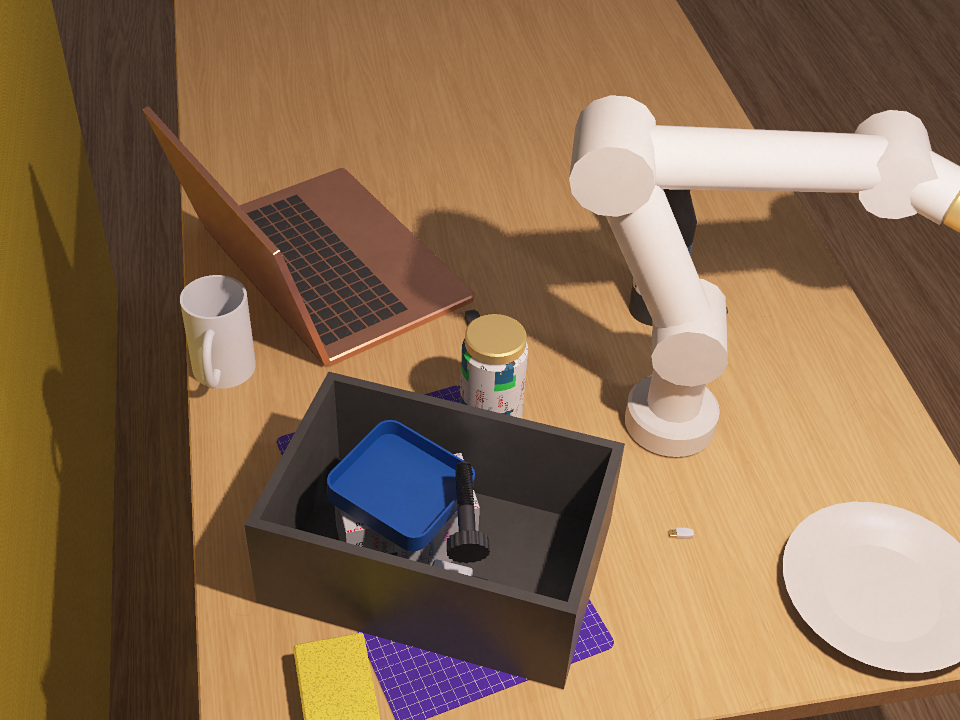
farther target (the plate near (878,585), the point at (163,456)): The point at (163,456)
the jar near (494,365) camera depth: 1.23 metres
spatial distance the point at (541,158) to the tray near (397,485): 0.69 metres
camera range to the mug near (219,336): 1.31 metres
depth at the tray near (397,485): 1.16 metres
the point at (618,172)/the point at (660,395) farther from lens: The point at (660,395)
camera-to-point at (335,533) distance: 1.22 metres
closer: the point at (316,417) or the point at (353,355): The point at (316,417)
